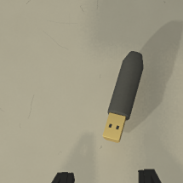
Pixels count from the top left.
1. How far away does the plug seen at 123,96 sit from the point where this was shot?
around 17.1 centimeters
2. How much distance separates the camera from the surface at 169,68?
around 18.5 centimeters
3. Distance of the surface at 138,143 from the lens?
around 17.4 centimeters
